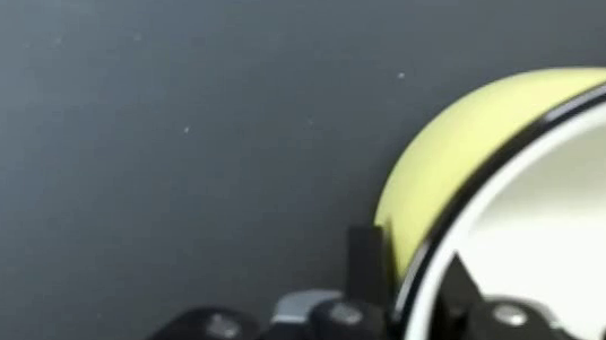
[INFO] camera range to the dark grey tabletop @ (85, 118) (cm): 21.0
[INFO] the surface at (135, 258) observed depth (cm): 21.5
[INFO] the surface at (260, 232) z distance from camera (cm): 21.4
